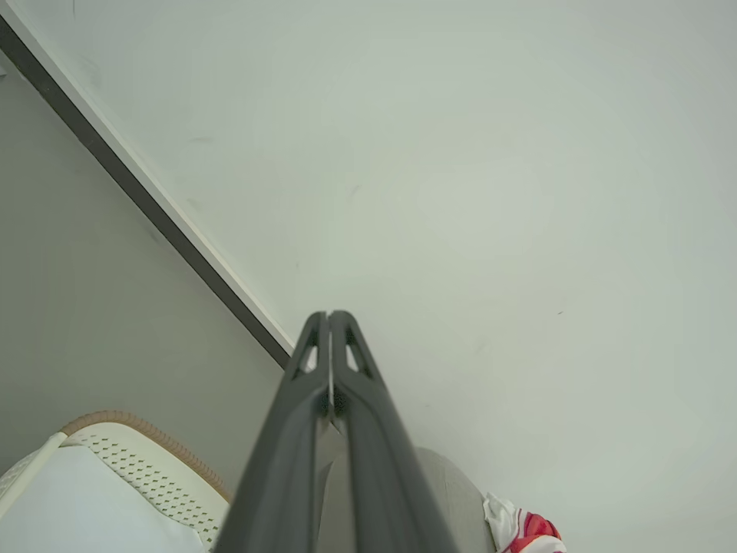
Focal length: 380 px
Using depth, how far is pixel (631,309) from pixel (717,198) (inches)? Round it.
approx. 9 inches
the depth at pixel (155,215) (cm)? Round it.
approx. 68 centimeters
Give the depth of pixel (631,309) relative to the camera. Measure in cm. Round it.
approx. 75 centimeters
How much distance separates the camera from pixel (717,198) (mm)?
approx. 638 millimeters
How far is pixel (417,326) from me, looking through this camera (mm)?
approx. 799 millimeters
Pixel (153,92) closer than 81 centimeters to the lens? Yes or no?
yes
